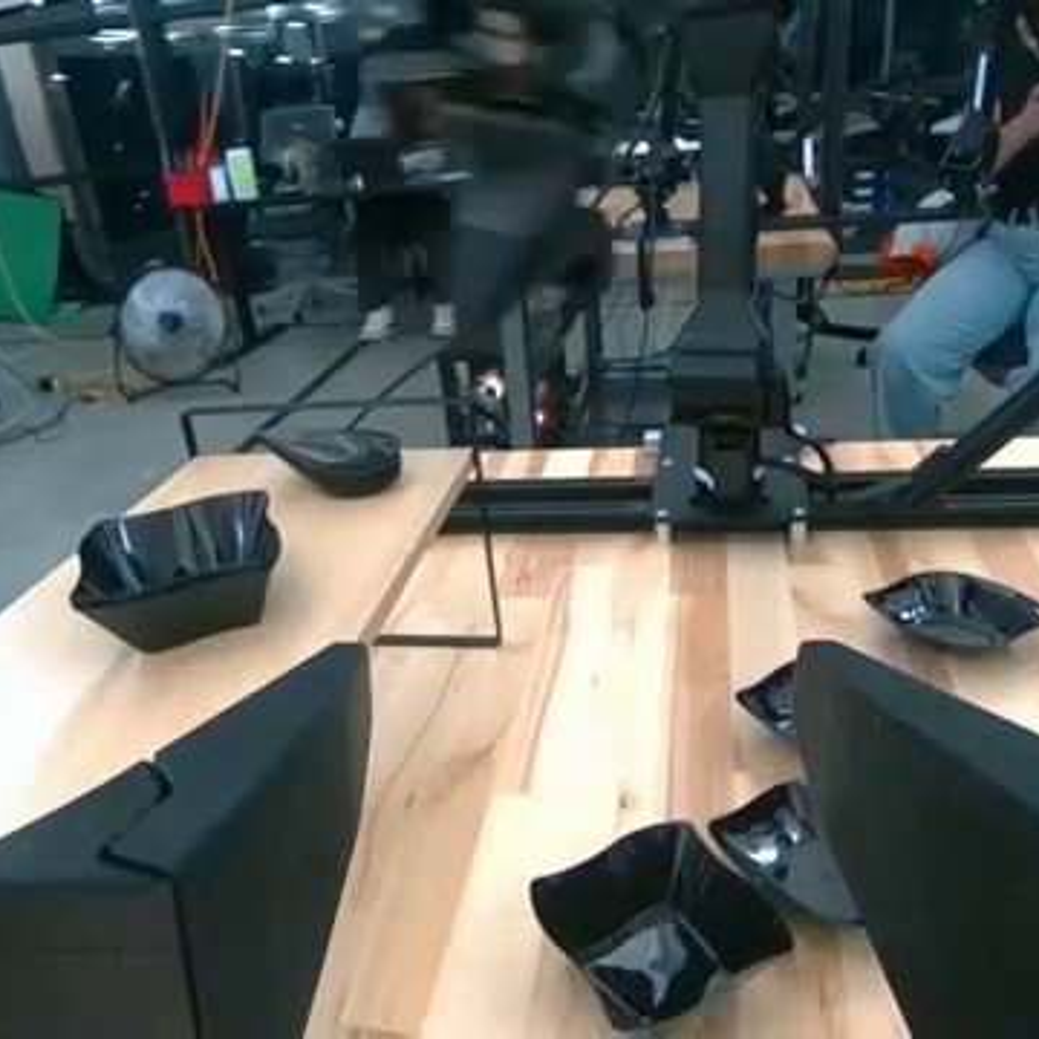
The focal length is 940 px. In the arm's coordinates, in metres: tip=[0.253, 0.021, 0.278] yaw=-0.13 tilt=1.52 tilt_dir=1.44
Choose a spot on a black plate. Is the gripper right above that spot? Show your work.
Black plate: pixel (653, 919)
Where the gripper would land: below the image
Offset right in the image ≈ 0.018 m
Offset up in the image ≈ 0.223 m
Image right, in the arm's axes = (cos(yaw), sin(yaw)) = (cos(-0.13), sin(-0.13)) = (0.992, -0.130)
Image up, in the arm's axes = (-sin(yaw), cos(yaw)) = (0.130, 0.992)
Move = offset right × image right + offset up × image up = 0.018 × (0.992, -0.130) + 0.223 × (0.130, 0.992) = (0.047, 0.219) m
Target = tip + move = (0.253, 0.021) + (0.047, 0.219) = (0.300, 0.240) m
Length of the move = √(0.047² + 0.219²) = 0.224 m
Lined up (within 0.02 m)? 0.224 ≥ 0.02, so no
